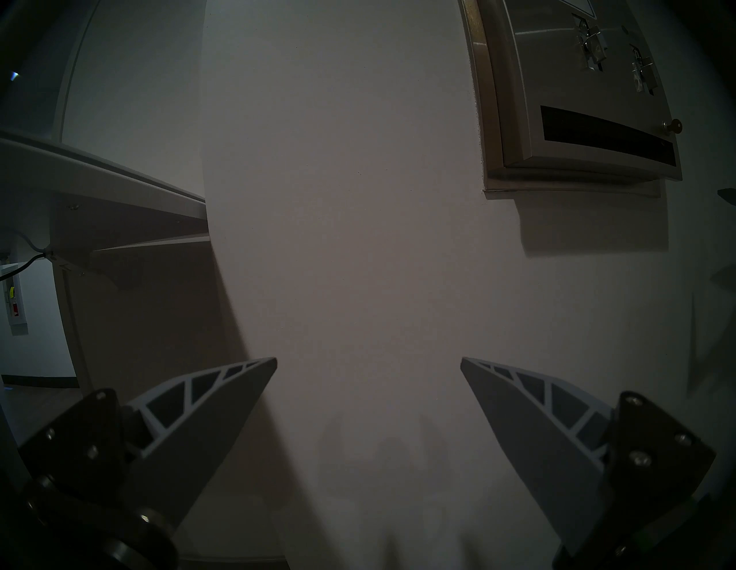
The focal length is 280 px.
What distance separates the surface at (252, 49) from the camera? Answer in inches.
Approximately 9.1 inches.
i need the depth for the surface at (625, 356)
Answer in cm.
Estimated at 36.9 centimeters.
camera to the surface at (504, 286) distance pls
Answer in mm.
It's 312 millimeters away.
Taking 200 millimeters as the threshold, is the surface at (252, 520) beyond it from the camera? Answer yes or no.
Yes
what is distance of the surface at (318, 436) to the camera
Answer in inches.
Looks like 11.7 inches.
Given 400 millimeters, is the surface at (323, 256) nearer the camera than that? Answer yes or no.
Yes
